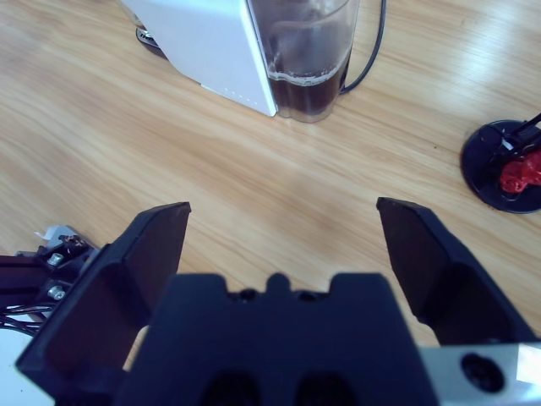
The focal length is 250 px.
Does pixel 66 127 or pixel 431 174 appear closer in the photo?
pixel 431 174

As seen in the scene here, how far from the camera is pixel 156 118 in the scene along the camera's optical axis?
0.367 metres

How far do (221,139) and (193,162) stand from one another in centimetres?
5.0

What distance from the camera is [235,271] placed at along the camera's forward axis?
30.6 cm

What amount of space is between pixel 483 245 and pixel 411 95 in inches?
7.82

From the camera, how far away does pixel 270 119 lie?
1.114 ft

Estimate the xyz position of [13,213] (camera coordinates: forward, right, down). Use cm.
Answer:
(37.3, -40.5, -0.2)

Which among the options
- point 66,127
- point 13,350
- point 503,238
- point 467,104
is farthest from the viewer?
point 66,127

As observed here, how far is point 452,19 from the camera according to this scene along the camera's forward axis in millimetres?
329

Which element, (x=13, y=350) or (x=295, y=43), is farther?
(x=13, y=350)

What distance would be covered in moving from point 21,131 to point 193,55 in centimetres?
34.9

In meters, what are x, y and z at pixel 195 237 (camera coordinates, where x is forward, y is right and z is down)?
(0.322, -0.105, 0.029)

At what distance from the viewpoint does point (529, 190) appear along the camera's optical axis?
0.871 ft

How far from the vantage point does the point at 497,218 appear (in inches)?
10.79

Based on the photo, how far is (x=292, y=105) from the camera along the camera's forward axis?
0.999 feet

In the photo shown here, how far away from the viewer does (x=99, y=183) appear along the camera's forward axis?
14.15 inches

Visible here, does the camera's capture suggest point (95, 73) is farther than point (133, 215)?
Yes

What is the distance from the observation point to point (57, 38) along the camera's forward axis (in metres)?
0.438

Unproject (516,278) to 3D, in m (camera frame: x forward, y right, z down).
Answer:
(0.260, 0.253, 0.068)

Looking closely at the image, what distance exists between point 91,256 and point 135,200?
91 millimetres

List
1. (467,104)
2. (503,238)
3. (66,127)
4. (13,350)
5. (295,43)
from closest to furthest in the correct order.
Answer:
(295,43) → (503,238) → (467,104) → (13,350) → (66,127)

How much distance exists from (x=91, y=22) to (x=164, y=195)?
1.226ft

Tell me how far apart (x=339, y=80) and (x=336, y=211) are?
0.492 ft
